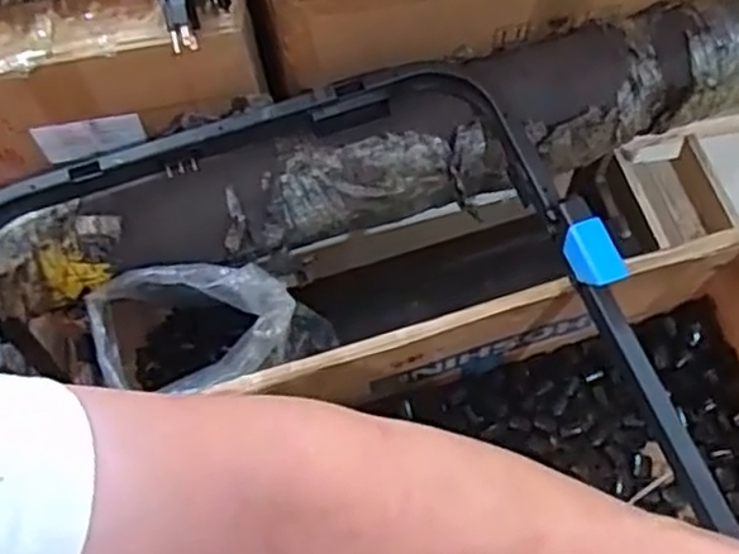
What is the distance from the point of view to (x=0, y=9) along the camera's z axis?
75.5 cm

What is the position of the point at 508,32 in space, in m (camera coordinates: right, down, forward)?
(0.134, -0.236, 0.783)

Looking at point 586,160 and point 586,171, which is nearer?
point 586,160

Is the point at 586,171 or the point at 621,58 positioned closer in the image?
the point at 621,58

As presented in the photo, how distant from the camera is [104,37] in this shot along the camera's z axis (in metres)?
0.727

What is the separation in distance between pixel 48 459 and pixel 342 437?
0.399 ft

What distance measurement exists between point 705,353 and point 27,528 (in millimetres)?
682

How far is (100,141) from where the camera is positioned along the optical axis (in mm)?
817

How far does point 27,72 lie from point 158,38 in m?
0.117

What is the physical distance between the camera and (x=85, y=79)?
0.736 m

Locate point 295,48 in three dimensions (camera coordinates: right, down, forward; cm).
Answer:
(-6.8, -21.2, 75.9)

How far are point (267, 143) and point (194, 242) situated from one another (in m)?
0.114

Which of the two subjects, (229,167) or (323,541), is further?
(229,167)

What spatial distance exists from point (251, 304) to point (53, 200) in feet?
0.620

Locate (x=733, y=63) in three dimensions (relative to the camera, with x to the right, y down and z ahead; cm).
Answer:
(35.8, -21.0, 79.0)

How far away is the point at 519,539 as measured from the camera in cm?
35.2

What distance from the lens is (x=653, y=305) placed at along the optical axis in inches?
31.37

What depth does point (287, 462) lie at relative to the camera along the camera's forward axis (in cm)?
34.2

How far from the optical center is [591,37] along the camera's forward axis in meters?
0.790

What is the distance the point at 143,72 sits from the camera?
0.737 metres

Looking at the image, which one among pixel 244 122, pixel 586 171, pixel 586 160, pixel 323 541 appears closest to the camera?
pixel 323 541

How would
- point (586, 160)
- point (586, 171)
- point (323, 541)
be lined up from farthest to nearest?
point (586, 171) > point (586, 160) > point (323, 541)

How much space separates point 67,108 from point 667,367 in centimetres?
62.4
